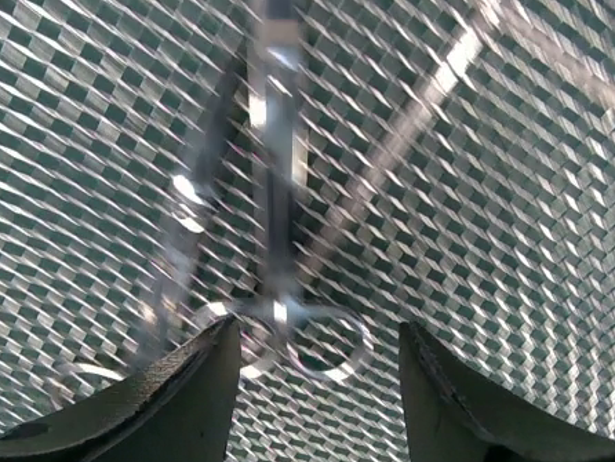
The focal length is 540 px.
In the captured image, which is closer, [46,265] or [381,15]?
[381,15]

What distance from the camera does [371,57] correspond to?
133mm

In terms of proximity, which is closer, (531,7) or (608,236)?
(531,7)

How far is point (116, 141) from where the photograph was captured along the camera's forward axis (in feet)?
0.468

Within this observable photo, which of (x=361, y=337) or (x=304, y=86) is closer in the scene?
(x=304, y=86)

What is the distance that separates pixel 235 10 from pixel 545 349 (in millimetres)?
134

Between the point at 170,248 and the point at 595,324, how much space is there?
0.132 metres

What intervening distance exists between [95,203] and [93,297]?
0.101ft

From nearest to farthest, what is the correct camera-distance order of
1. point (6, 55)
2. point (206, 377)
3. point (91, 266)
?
point (206, 377), point (6, 55), point (91, 266)

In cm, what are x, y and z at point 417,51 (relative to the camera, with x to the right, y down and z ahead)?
(2.6, -4.3, 13.2)

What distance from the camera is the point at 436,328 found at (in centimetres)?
16.6

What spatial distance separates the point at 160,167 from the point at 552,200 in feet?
0.348

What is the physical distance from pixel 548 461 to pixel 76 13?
133mm

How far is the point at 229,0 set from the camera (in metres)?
0.128

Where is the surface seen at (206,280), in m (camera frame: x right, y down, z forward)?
(-0.029, 0.015, 0.160)

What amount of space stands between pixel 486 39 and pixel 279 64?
0.050 meters

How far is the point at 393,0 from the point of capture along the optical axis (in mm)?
127

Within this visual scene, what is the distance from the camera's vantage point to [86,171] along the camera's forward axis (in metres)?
0.146

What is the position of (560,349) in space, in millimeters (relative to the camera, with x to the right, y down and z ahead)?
(82, 38, 168)

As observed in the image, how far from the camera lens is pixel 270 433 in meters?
0.186

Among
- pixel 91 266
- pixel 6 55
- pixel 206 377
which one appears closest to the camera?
pixel 206 377

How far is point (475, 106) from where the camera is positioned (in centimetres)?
13.7

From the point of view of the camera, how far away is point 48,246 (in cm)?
15.6
